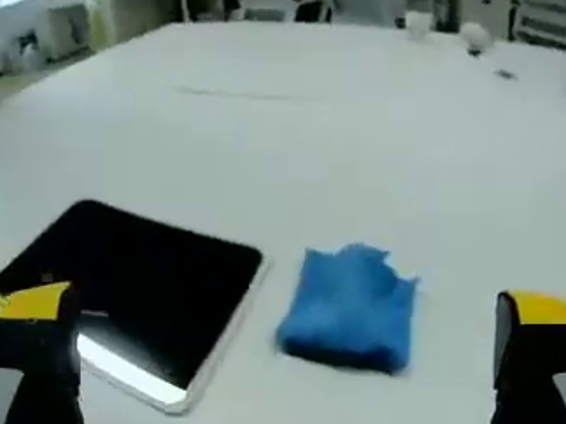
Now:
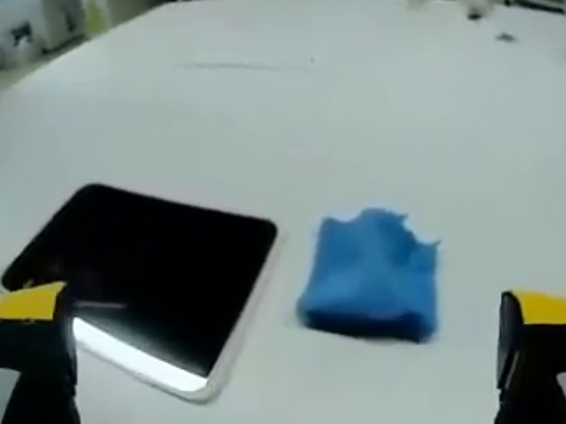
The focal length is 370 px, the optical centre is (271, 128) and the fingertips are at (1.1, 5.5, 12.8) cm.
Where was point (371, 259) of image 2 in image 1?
[351, 292]
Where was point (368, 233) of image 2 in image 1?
[350, 268]
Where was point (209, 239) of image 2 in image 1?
[195, 261]
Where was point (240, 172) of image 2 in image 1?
[230, 199]
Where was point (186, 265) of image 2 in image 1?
[172, 284]
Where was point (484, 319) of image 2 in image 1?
[461, 354]
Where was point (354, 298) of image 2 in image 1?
[332, 329]
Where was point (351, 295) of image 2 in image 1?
[329, 325]
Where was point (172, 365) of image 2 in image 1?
[154, 376]
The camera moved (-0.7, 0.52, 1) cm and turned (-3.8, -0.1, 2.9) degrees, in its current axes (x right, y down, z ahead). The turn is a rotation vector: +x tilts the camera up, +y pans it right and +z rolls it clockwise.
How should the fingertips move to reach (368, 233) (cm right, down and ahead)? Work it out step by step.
Match in image 1: (350, 268)
Lens distortion: small
Without the rotation = (350, 268) rotated by (3.8, 0.1, -2.9) degrees = (355, 237)
Parallax in x = 355 - 368 = -13 px
Pixels from centre = 355 - 271 = 84 px
Depth = (focal length * move right - pixels from centre * move ahead) / parallax = (370 * (-0.7) - 84 * 1) / (-13) = (-259 - 84) / (-13) = -343 / (-13) = 26.4 cm
Right of the camera ~ 7.3 cm
Down from the camera ~ 7.9 cm
Offset = (right, down, depth) - fingertips = (7.3, 7.9, 26.4) - (1.1, 5.5, 12.8) = (6.2, 2.4, 13.6) cm
Between the fingers? no
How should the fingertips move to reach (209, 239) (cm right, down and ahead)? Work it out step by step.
Match in image 1: (195, 261)
Lens distortion: small
Without the rotation = (195, 261) rotated by (3.8, 0.1, -2.9) degrees = (203, 237)
Parallax in x = 203 - 209 = -6 px, too small to triangulate
Depth ~ 29.5 cm
Right of the camera ~ -5.2 cm
Down from the camera ~ 9.2 cm
Offset = (right, down, depth) - fingertips = (-5.2, 9.2, 29.5) - (1.1, 5.5, 12.8) = (-6.3, 3.7, 16.7) cm
Between the fingers? no
